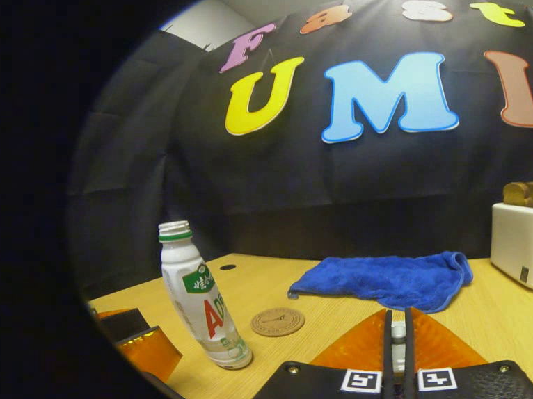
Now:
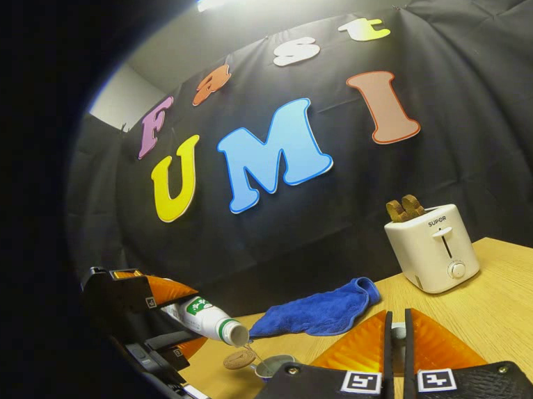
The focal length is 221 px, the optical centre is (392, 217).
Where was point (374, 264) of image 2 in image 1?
[460, 241]
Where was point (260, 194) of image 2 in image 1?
[364, 130]
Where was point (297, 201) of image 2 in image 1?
[404, 150]
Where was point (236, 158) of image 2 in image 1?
[345, 87]
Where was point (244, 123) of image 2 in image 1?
[362, 58]
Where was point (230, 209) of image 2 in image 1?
[322, 137]
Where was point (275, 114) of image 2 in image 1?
[402, 58]
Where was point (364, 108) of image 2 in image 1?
[497, 83]
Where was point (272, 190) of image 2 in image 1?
[381, 129]
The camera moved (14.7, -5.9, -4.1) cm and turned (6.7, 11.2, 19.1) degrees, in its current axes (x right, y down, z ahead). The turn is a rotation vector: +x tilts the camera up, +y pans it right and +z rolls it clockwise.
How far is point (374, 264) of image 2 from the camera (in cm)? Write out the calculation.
In image 1: (460, 241)
Lens distortion: too large to triangulate
Depth by eye ≈ 62.5 cm
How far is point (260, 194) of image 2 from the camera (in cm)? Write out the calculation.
In image 1: (364, 130)
Lens distortion: too large to triangulate
Depth by eye ≈ 58.3 cm
